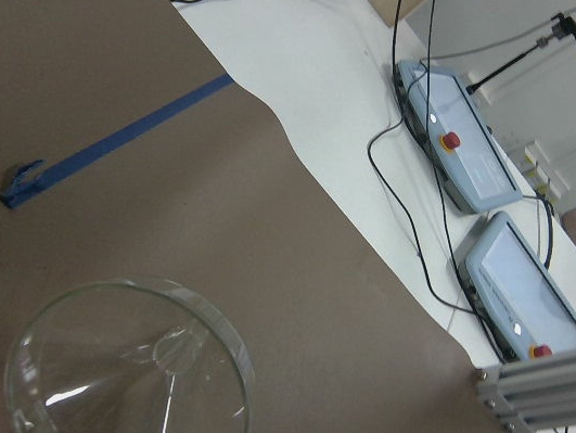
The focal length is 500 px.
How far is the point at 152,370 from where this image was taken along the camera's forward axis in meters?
0.29

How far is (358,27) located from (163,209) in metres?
0.64

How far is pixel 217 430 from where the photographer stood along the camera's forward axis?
0.30 m

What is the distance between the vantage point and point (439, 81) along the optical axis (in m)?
0.90

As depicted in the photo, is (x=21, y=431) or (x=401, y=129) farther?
(x=401, y=129)

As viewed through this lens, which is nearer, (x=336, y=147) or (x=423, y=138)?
(x=336, y=147)

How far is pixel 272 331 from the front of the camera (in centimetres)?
35.2

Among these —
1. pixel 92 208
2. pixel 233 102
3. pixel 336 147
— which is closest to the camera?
pixel 92 208

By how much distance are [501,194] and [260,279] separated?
64.4 centimetres

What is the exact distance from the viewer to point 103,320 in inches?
11.18

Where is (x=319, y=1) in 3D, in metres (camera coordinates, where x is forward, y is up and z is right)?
(0.802, 0.343, 0.050)

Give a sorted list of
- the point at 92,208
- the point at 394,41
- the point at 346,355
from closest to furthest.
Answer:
the point at 92,208
the point at 346,355
the point at 394,41

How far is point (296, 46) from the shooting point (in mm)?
709

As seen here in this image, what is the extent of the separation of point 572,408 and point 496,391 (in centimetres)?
6.3

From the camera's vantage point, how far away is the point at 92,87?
0.34 metres

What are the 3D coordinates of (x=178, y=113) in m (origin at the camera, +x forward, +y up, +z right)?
(0.381, 0.077, -0.082)

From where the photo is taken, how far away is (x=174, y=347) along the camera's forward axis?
11.90 inches

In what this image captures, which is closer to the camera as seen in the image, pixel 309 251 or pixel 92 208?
pixel 92 208

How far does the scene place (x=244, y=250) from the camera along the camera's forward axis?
36.6 cm

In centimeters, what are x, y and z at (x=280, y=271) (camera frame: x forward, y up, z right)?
(37.9, -4.1, -0.6)

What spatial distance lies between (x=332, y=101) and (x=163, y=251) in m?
0.45

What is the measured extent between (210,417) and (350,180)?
1.354ft

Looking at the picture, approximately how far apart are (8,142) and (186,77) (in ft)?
0.49
